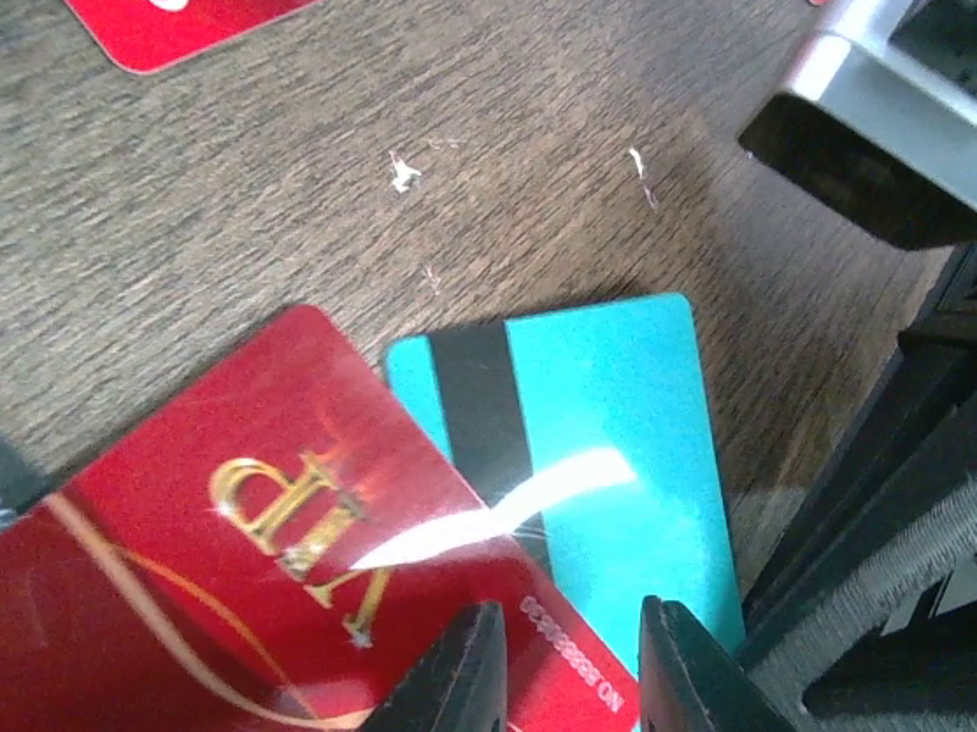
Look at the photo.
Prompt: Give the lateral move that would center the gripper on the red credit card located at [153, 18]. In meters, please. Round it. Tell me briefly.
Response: Roughly 0.05 metres to the left.

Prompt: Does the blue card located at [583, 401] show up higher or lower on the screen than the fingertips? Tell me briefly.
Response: In the photo, the blue card located at [583, 401] appears higher than the fingertips.

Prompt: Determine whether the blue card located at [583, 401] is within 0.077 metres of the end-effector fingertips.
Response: yep

